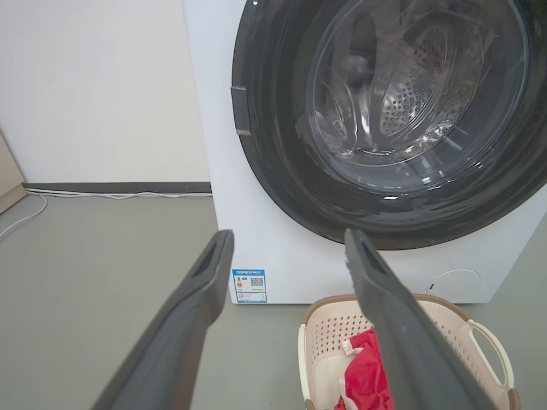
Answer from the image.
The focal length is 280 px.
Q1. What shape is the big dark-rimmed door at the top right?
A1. The door is round.

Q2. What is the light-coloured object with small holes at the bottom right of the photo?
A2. A laundry basket

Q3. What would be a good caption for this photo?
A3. A gripper reaches toward a laundry basket holding red fabric in front of a white washing machine.

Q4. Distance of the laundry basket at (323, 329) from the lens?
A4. ~20.3 inches.

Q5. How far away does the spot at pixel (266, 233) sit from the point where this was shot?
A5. ~20.4 inches.

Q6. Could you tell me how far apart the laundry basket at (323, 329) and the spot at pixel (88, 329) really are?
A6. ~20.7 inches.

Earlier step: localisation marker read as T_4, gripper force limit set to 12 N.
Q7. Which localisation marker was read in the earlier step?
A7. T_4

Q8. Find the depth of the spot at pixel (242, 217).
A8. ~19.7 inches.

